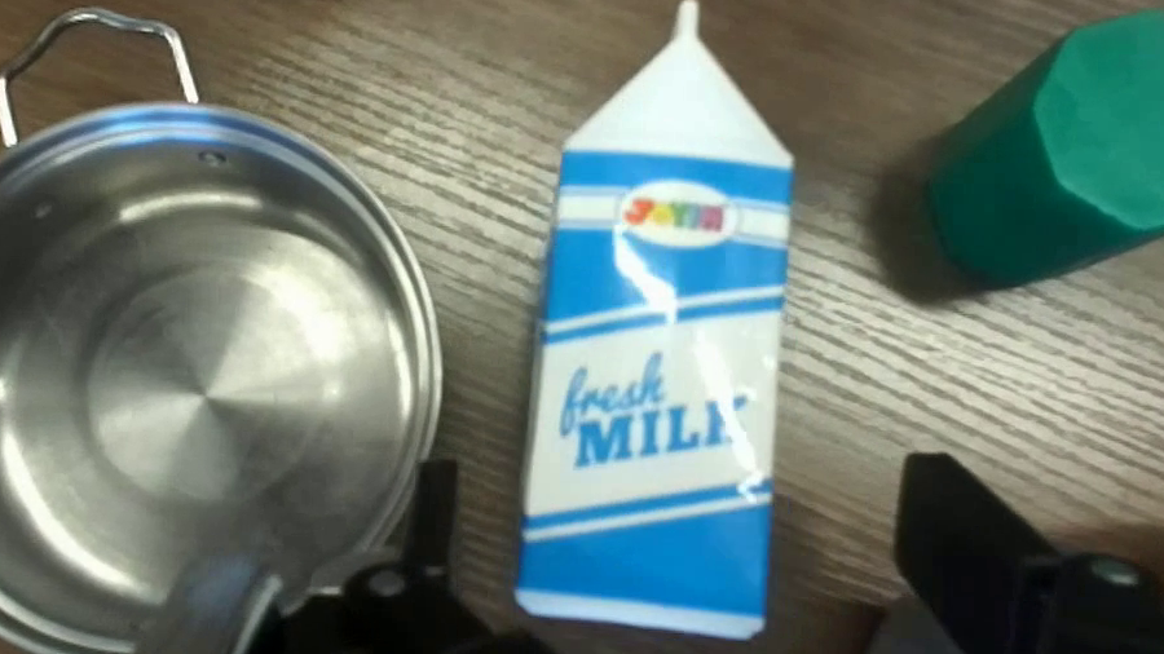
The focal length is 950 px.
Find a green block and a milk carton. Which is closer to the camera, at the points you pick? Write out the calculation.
Green block: pixel (1109, 150), depth ≈ 16.2 cm
Milk carton: pixel (660, 400), depth ≈ 13.6 cm
Depths: 13.6 < 16.2
Closer to the camera: milk carton
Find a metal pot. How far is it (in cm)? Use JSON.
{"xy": [162, 361], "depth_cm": 19.4}
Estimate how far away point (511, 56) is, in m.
0.21
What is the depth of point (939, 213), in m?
0.20
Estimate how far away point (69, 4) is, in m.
0.21
